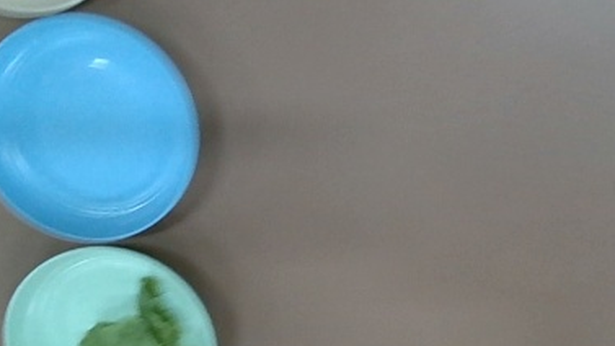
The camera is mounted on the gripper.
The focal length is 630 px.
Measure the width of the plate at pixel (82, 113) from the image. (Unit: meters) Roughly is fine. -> About 0.19 metres across.
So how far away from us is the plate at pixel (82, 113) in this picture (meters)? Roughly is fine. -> Roughly 0.53 metres.
